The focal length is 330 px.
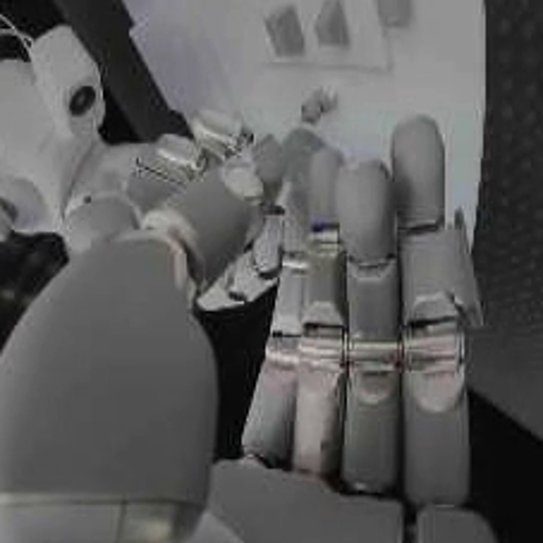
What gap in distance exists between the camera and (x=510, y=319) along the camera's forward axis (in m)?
0.223

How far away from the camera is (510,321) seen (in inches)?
8.81

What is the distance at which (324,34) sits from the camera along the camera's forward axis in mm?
160

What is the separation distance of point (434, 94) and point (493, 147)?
0.135 ft

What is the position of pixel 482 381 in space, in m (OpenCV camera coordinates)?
(0.216, 0.087, 0.287)

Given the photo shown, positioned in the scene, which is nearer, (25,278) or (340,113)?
(340,113)

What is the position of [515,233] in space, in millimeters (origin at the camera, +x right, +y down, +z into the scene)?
(156, -20, 176)

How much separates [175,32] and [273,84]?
5.12 inches

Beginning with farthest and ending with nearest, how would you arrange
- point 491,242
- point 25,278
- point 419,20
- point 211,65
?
point 25,278, point 211,65, point 491,242, point 419,20

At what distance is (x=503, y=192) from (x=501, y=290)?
0.076m

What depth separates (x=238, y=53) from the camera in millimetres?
256

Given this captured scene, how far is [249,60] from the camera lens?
25.1 cm

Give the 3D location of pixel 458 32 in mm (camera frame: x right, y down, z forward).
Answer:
(94, -92, 130)

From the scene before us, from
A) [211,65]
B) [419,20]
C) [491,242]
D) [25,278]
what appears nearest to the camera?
[419,20]

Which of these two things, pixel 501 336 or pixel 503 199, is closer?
pixel 503 199

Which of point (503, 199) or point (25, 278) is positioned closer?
point (503, 199)

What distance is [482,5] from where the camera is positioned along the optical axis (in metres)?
0.113

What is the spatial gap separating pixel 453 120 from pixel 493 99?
0.095 ft

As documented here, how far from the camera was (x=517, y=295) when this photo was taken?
0.204 m

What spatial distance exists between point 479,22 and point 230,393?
2.628 feet

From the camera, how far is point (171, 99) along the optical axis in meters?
0.408

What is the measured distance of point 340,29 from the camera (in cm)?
16.4

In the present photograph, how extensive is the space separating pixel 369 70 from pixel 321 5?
42 millimetres
